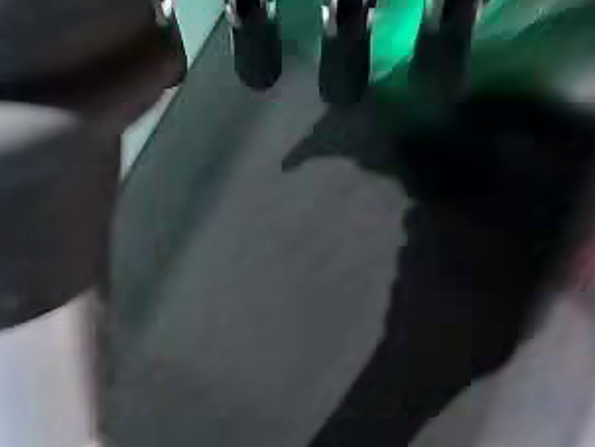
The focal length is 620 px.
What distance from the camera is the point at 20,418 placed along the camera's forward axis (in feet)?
0.23

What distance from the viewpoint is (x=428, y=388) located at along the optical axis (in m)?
0.17

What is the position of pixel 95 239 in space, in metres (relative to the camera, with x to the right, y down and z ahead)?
(-0.022, 0.002, 0.066)

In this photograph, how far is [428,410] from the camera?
0.17 m

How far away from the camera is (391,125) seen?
215mm

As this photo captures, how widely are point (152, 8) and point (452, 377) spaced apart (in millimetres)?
138

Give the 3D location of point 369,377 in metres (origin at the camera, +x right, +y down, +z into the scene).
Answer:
(0.020, 0.044, 0.179)

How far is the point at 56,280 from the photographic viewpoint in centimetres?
6.4

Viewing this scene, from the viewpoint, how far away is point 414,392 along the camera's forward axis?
172mm

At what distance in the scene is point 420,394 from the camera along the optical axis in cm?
17.1

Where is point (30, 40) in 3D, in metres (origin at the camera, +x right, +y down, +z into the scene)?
(-0.021, -0.015, 0.048)

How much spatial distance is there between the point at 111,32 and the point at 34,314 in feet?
0.10

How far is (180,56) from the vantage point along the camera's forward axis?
6.4 centimetres

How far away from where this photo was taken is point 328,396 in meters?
0.18
